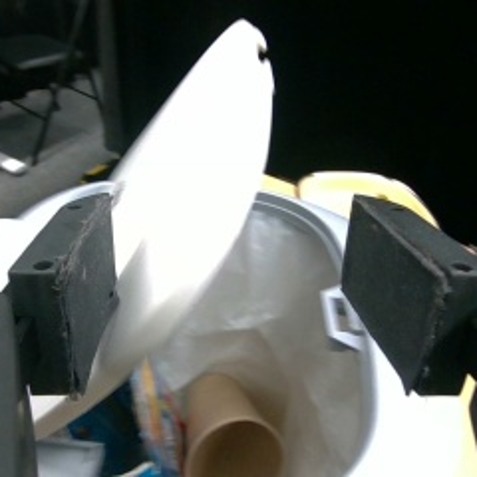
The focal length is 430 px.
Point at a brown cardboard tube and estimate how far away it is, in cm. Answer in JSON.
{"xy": [233, 444], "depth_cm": 31.3}
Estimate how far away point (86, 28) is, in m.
2.057
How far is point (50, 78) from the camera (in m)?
2.514
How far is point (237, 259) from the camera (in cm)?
27.8
